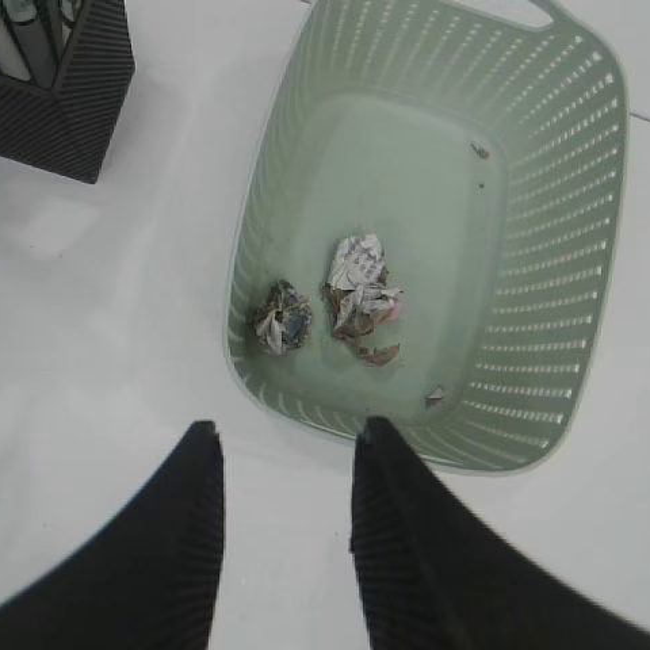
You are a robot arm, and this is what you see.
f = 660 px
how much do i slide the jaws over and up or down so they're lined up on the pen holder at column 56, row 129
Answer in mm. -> left 94 mm, up 22 mm
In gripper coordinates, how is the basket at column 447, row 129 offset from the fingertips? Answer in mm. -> right 99 mm, up 4 mm, forward 289 mm
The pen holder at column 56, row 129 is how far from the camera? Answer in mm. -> 284 mm
